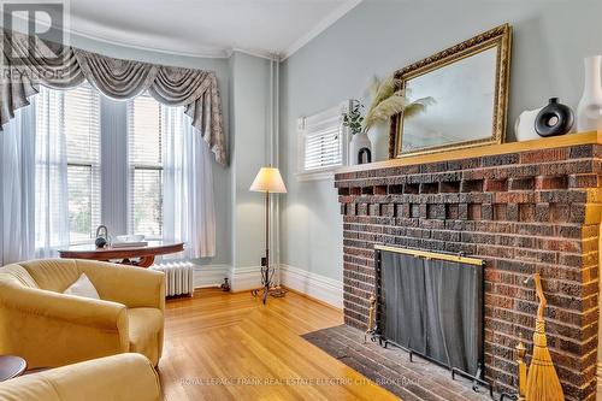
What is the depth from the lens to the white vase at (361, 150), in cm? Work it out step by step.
Opposite edges: (360, 131), (360, 164)
True span across the line of sight ≈ 28.8 cm
Span in pixels = 164 - 131 = 33 px
Focal length ≈ 330 px
Distance = focal length × true span / span in pixels = 330 × 28.8 / 33 = 288.0 cm
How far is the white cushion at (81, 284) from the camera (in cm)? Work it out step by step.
Opposite edges: (63, 292), (100, 298)
True span across the line of sight ≈ 23.9 cm
Span in pixels = √((100 - 63)² + (298 - 292)²) = 37 px
Distance = focal length × true span / span in pixels = 330 × 23.9 / 37 = 213.2 cm
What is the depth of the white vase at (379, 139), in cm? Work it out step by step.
Opposite edges: (377, 124), (377, 161)
True span across the line of sight ≈ 33.5 cm
Span in pixels = 161 - 124 = 37 px
Distance = focal length × true span / span in pixels = 330 × 33.5 / 37 = 298.8 cm
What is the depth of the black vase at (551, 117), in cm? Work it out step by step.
Opposite edges: (553, 97), (553, 136)
True span across the line of sight ≈ 19.8 cm
Span in pixels = 136 - 97 = 39 px
Distance = focal length × true span / span in pixels = 330 × 19.8 / 39 = 167.5 cm
